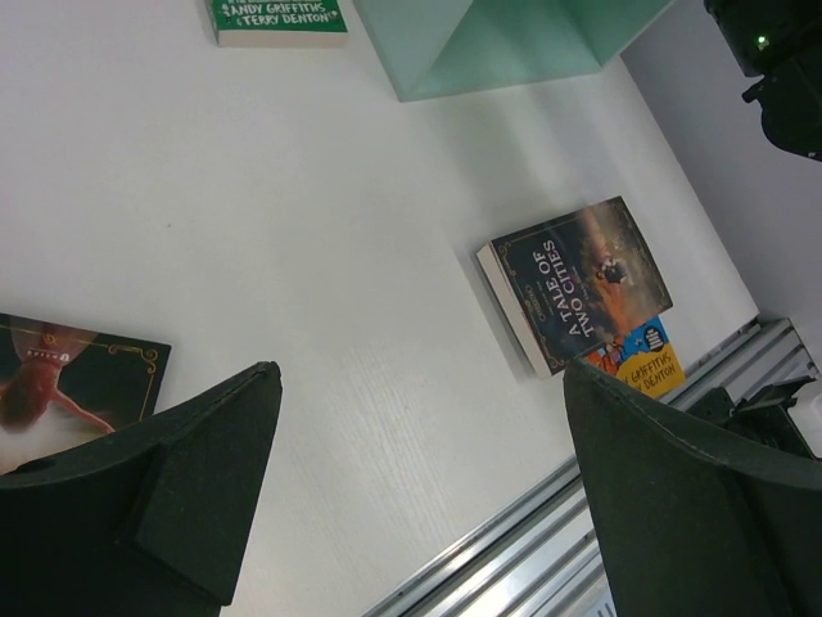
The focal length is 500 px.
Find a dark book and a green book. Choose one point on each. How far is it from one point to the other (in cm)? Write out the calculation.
Dark book: at (574, 279), depth ≈ 53.1 cm
Green book: at (244, 22), depth ≈ 47.6 cm
Difference in the image plane ≈ 41.2 cm
Depth difference = 53.1 − 47.6 = 5.5 cm
Distance = √(difference in the image plane² + depth difference²) = √(41.2² + 5.5²) = 41.6 cm
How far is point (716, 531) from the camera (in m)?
0.071
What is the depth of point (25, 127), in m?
0.392
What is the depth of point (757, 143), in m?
0.687
